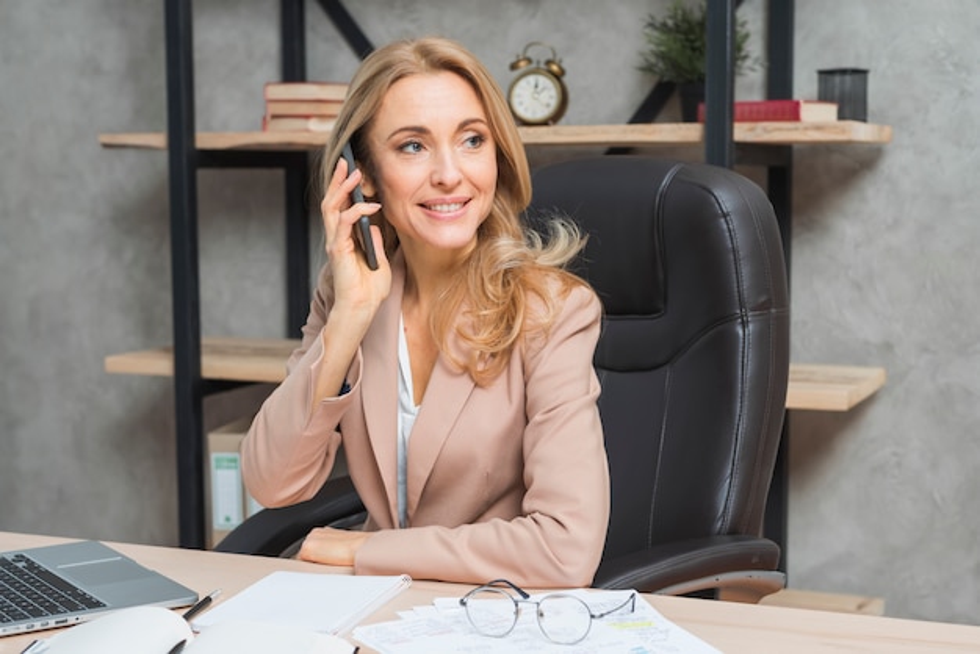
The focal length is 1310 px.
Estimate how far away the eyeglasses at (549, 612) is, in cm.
117.7
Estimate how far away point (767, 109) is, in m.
2.467
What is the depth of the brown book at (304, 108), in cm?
274.8
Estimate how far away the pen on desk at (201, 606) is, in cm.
125.0
